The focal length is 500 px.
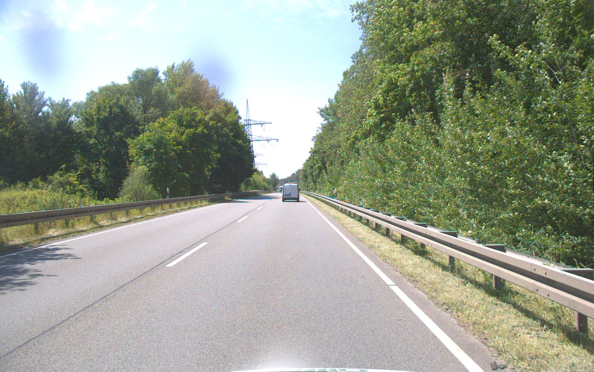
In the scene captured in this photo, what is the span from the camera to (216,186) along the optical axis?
61.6 meters

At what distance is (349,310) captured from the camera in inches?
245

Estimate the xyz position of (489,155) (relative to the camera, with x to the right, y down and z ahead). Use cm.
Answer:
(404, -57, 1075)

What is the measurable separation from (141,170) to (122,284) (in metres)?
29.4

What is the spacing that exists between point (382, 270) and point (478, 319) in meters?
3.46

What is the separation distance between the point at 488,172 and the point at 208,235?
28.2ft

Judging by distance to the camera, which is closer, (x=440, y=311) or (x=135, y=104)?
(x=440, y=311)

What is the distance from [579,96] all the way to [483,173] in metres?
3.63

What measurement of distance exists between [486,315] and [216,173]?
63120mm

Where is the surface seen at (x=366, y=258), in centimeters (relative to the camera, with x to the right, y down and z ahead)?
(137, 152, 1059)

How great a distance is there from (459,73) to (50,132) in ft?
169

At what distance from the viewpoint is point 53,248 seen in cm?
1215

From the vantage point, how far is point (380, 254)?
11018 mm

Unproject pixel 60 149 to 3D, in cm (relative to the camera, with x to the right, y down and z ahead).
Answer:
(-2754, -360, 5707)

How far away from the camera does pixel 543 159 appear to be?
30.0 feet

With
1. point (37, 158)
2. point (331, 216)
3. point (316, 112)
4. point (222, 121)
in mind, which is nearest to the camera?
point (331, 216)

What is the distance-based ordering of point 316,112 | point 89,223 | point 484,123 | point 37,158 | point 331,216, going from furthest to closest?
1. point 316,112
2. point 37,158
3. point 331,216
4. point 89,223
5. point 484,123

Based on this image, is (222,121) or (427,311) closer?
(427,311)

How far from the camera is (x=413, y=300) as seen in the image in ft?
22.0

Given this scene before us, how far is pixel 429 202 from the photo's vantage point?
15.8 metres

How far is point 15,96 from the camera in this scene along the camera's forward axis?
57073 mm

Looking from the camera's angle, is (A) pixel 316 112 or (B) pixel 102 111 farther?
(A) pixel 316 112

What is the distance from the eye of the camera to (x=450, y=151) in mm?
12510
